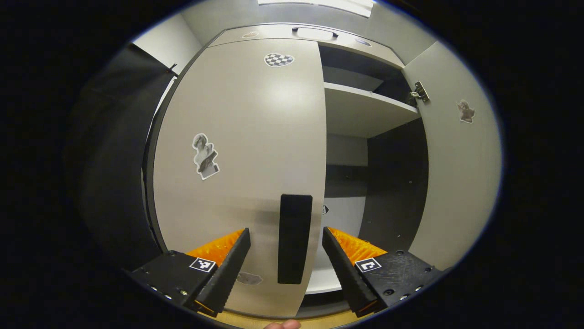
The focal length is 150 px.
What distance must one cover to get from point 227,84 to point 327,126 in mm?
294

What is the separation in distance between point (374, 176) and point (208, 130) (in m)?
0.47

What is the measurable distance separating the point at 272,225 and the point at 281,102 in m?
0.17

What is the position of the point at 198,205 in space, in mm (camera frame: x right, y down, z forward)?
(-117, 55, 153)

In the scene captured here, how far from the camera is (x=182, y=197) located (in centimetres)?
15.2

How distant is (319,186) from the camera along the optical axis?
15.9cm

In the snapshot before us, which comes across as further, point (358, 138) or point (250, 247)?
point (358, 138)

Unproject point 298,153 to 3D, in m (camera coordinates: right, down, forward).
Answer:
(0.008, -0.017, 0.162)

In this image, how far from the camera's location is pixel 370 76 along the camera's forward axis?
27.9cm

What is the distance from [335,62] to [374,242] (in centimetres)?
59.7

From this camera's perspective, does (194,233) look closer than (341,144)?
Yes

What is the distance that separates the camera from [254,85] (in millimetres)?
164

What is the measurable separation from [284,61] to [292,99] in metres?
0.09

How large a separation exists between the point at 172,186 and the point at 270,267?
187mm

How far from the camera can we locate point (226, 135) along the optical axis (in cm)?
15.9

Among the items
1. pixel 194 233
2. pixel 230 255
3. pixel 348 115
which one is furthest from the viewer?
pixel 348 115

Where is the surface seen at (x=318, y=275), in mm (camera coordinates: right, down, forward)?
(73, 323, 276)

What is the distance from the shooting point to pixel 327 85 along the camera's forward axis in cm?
19.3

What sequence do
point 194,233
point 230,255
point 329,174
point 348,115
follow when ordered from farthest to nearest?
point 329,174
point 348,115
point 194,233
point 230,255

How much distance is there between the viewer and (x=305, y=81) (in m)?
0.17

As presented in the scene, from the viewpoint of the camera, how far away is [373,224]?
39.5cm

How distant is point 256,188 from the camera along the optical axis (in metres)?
0.16

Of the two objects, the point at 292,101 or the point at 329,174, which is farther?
the point at 329,174
